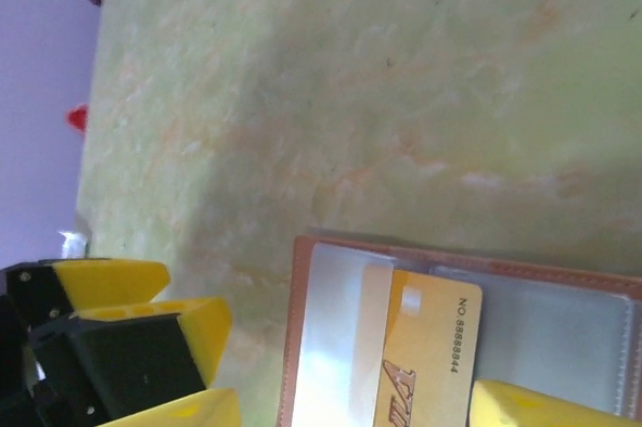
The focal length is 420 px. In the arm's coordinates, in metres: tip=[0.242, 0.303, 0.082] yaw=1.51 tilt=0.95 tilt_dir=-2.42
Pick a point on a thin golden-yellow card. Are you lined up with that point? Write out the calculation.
Thin golden-yellow card: at (432, 331)
Where the gripper would land, going straight down: (492, 372)
Error right in the picture ≈ -0.022 m
Error up in the picture ≈ 0.014 m
Picture right, in the arm's axes = (cos(yaw), sin(yaw)) = (cos(1.51), sin(1.51)) = (0.061, 0.998)
Picture up, in the arm's axes = (-sin(yaw), cos(yaw)) = (-0.998, 0.061)
Move = error right × picture right + error up × picture up = -0.022 × (0.061, 0.998) + 0.014 × (-0.998, 0.061) = (-0.015, -0.021) m
New position = tip + move = (0.242, 0.303) + (-0.015, -0.021) = (0.227, 0.282) m
Length of the move = √((-0.015)² + (-0.021)²) = 0.026 m
Lined up (within 0.02 m)? 0.026 ≥ 0.02, so no
